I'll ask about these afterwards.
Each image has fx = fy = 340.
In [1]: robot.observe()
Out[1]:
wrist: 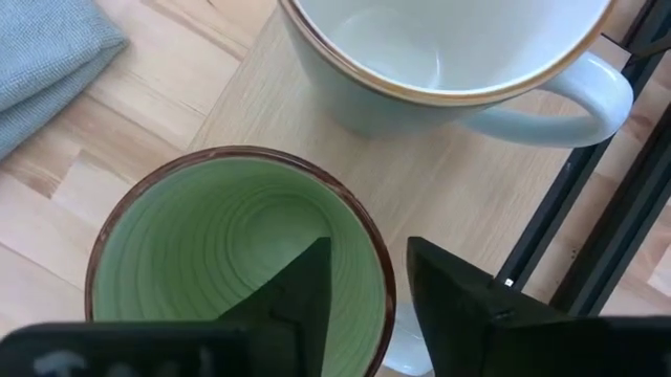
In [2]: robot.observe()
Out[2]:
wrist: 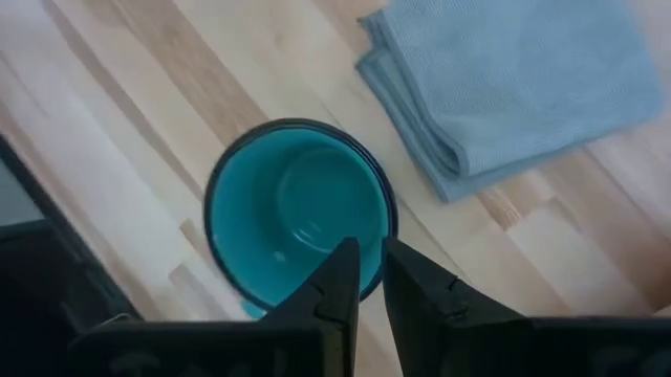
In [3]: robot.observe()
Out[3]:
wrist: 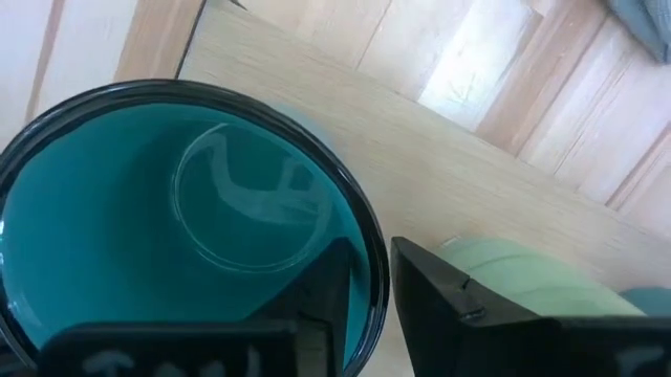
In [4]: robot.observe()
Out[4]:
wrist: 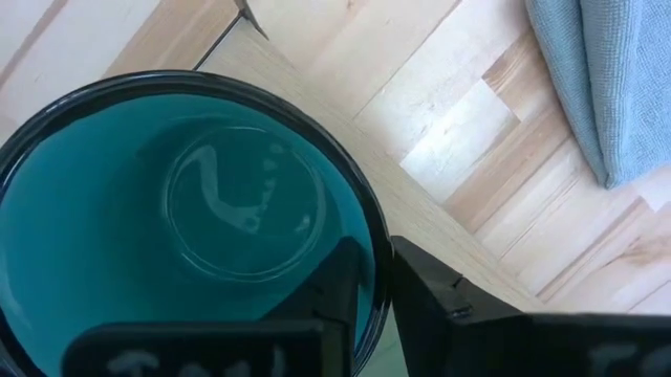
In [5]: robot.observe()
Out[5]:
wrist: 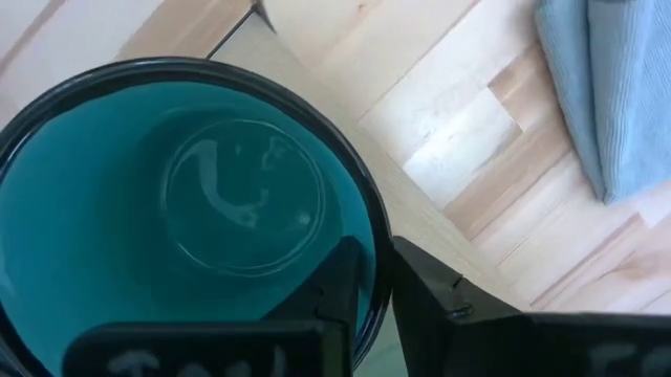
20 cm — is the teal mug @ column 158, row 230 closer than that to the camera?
Yes
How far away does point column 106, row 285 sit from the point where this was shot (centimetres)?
About 12.1 cm
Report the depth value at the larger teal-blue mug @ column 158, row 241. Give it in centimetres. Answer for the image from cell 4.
About 14.9 cm
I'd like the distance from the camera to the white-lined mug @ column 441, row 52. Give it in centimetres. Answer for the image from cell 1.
About 19.7 cm
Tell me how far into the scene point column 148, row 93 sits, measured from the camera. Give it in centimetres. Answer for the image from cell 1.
About 24.3 cm
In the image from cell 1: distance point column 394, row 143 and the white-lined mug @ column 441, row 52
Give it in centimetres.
About 5.8 cm
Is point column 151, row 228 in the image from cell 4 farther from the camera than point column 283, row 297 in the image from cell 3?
Yes
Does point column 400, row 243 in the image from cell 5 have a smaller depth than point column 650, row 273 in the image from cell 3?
Yes
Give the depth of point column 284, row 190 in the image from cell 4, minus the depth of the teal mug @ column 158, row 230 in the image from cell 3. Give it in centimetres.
2.3 cm
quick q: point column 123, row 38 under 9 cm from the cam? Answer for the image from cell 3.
No
